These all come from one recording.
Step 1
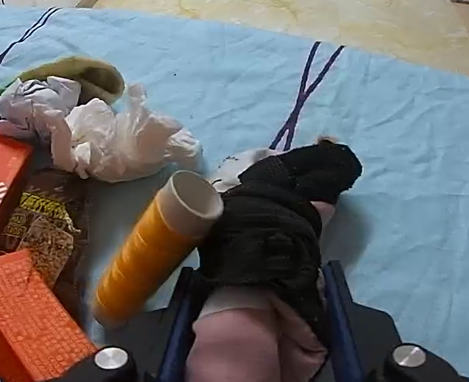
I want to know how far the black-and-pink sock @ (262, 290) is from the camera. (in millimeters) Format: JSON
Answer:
{"estimate_mm": 100}
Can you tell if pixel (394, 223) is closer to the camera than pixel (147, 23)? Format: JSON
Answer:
{"estimate": true}
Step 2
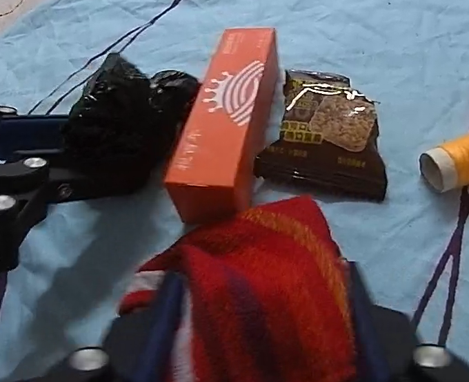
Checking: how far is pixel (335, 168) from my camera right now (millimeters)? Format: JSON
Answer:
{"estimate_mm": 145}
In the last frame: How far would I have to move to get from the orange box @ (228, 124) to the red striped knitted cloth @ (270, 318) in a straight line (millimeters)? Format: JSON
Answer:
{"estimate_mm": 74}
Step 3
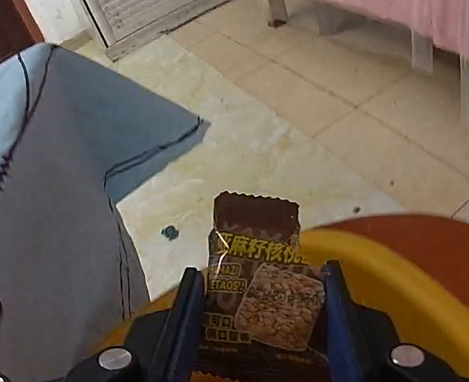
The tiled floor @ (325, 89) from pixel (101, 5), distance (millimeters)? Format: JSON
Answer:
{"estimate_mm": 1295}
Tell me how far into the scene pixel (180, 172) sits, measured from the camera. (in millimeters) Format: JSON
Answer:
{"estimate_mm": 1363}
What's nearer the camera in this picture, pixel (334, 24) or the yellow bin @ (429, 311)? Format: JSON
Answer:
{"estimate": "yellow bin @ (429, 311)"}
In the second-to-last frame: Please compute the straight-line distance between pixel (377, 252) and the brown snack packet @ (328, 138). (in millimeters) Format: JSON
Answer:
{"estimate_mm": 43}
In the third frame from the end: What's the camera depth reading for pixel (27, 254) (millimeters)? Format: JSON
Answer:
{"estimate_mm": 121}
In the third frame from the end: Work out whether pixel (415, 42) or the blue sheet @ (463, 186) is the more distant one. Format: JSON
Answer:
{"estimate": "pixel (415, 42)"}
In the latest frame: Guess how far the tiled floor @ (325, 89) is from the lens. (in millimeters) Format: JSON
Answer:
{"estimate_mm": 1425}
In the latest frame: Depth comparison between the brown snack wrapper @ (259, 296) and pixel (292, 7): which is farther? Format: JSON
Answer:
{"estimate": "pixel (292, 7)"}
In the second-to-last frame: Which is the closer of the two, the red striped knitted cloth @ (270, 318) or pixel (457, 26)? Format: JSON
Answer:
{"estimate": "red striped knitted cloth @ (270, 318)"}
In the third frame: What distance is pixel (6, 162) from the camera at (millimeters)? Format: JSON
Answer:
{"estimate_mm": 212}
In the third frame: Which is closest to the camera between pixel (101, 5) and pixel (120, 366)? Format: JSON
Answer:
{"estimate": "pixel (120, 366)"}
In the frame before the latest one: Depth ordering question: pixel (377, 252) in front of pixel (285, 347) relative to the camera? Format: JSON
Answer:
{"estimate": false}
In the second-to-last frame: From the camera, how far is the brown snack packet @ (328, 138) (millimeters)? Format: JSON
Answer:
{"estimate_mm": 146}
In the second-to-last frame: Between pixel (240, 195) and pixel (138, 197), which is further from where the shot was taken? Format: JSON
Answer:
{"estimate": "pixel (138, 197)"}
